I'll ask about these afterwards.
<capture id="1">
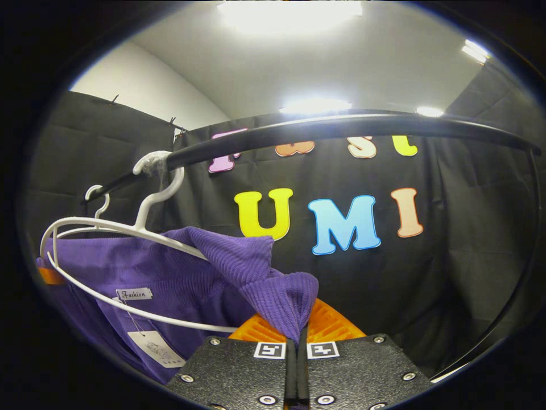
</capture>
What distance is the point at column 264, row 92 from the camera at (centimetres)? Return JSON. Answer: {"estimate_cm": 234.3}
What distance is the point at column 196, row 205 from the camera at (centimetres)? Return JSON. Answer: {"estimate_cm": 107.3}
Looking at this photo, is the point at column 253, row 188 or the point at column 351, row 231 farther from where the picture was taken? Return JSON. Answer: {"estimate": "point at column 253, row 188"}
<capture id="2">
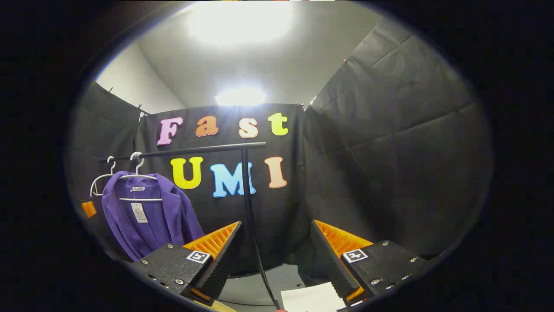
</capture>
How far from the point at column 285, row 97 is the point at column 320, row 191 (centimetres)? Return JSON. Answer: {"estimate_cm": 319.0}
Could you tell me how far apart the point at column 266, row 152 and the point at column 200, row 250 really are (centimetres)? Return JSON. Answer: {"estimate_cm": 121.3}
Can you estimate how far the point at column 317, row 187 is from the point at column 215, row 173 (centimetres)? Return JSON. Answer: {"estimate_cm": 85.7}
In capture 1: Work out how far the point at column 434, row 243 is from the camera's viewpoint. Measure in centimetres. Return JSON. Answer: {"estimate_cm": 73.9}
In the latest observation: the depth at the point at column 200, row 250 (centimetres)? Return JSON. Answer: {"estimate_cm": 7.3}
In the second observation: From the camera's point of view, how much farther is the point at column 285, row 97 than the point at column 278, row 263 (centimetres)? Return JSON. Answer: {"estimate_cm": 229.1}
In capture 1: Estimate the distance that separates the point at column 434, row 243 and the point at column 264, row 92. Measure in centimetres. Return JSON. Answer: {"estimate_cm": 298.0}
